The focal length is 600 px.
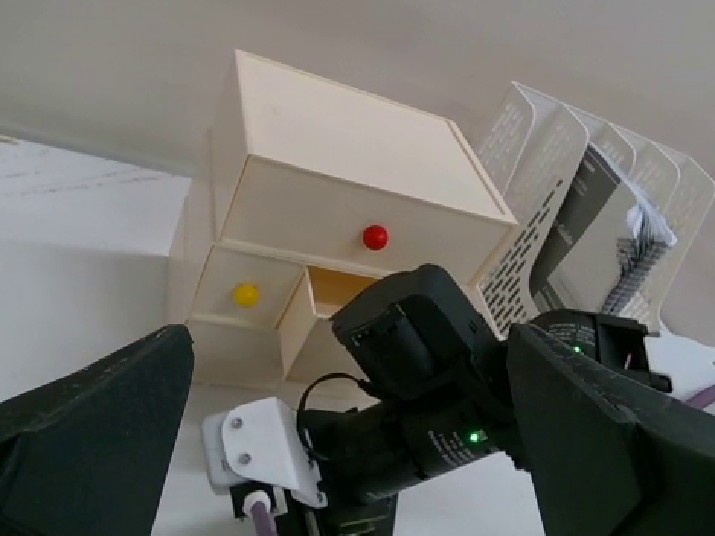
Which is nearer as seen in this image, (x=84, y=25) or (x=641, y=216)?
(x=641, y=216)

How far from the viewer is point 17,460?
0.256 ft

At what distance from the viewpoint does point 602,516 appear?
0.284 feet

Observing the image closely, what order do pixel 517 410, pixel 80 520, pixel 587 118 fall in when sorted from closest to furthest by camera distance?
pixel 80 520 < pixel 517 410 < pixel 587 118

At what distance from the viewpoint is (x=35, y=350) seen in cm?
49.1

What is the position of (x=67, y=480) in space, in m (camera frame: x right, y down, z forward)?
(-0.044, 0.032, 0.090)

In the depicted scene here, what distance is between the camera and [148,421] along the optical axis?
121 mm

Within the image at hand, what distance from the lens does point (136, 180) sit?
71.4cm

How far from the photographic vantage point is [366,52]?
0.728 meters

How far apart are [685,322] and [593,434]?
1.058 m

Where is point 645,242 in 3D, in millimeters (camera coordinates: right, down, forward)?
(285, -25, 581)

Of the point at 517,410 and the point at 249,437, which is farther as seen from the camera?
the point at 249,437

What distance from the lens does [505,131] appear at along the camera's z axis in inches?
27.87

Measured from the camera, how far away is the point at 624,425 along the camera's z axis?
8.0 centimetres

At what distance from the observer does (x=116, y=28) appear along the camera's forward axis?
653 millimetres

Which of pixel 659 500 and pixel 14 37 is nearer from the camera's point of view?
pixel 659 500

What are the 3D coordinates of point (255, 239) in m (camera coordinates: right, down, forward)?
(-0.074, -0.020, 0.437)

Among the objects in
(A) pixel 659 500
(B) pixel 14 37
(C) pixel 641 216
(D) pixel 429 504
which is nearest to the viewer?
(A) pixel 659 500

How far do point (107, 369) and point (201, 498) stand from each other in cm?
38.6

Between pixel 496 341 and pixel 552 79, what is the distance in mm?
592

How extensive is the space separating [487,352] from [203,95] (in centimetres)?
54.1

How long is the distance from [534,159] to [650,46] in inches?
9.42

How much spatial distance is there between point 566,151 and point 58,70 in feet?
1.953
